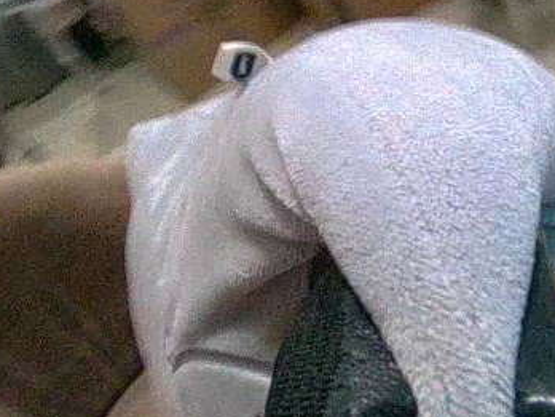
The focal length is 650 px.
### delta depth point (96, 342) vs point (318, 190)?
73.7 cm

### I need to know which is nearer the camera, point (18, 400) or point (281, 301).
point (281, 301)

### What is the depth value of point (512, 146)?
6.8 cm

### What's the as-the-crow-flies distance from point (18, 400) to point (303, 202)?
77.5 cm

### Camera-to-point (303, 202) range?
7.3 cm

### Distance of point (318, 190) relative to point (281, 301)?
3.6 cm

